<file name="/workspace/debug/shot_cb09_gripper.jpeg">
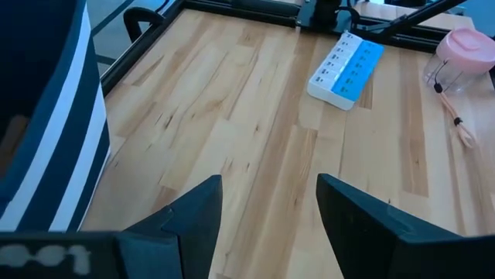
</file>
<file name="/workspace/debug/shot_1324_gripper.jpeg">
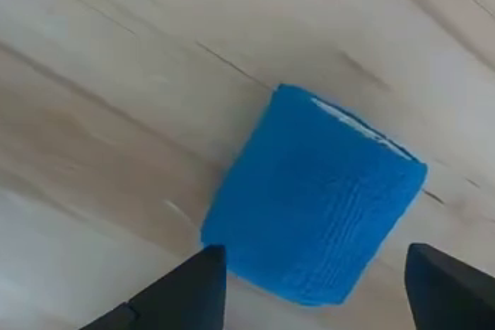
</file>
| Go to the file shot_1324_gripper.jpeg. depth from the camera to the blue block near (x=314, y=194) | 12.4 cm. |
